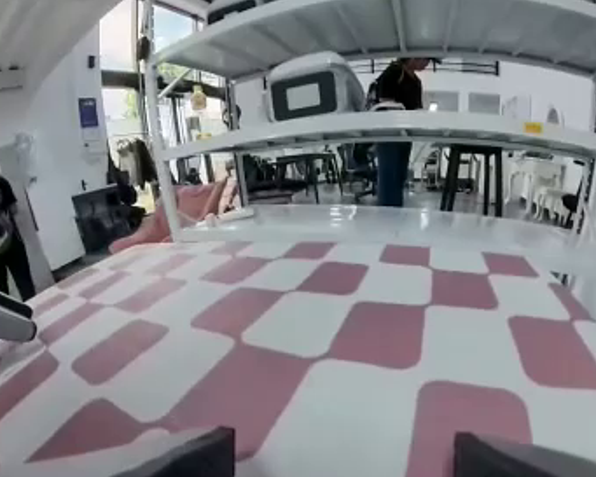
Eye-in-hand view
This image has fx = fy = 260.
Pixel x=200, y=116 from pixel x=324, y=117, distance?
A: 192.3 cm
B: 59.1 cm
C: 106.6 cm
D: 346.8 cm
B

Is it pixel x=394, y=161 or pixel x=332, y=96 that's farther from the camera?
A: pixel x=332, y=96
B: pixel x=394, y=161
B

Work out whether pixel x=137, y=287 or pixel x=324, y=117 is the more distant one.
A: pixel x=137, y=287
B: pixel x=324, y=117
B

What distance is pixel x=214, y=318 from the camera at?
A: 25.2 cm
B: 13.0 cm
A

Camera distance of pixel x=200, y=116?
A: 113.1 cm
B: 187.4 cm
A

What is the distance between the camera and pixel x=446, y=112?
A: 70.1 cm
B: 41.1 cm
A

